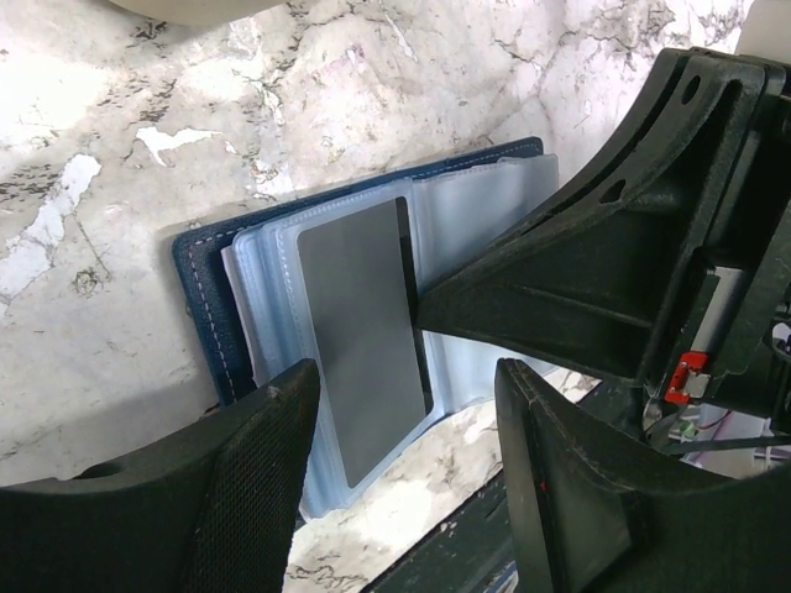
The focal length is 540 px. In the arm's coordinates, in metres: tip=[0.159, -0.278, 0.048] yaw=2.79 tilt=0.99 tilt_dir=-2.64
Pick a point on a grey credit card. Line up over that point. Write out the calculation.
Grey credit card: pixel (360, 335)
Going straight down, the gripper lands at: (345, 350)
Offset right in the picture ≈ 0.007 m
Offset up in the picture ≈ 0.004 m
Picture right, in the arm's axes = (cos(yaw), sin(yaw)) = (cos(2.79), sin(2.79)) = (-0.939, 0.344)
Picture up, in the arm's axes = (-sin(yaw), cos(yaw)) = (-0.344, -0.939)
Move = offset right * picture right + offset up * picture up = 0.007 * (-0.939, 0.344) + 0.004 * (-0.344, -0.939) = (-0.008, -0.001) m
Goal = tip + move = (0.159, -0.278) + (-0.008, -0.001) = (0.151, -0.279) m
Distance to move = sqrt((-0.008)^2 + (-0.001)^2) = 0.008 m
Lined up to begin with (within 0.02 m)? 0.008 < 0.02, so yes
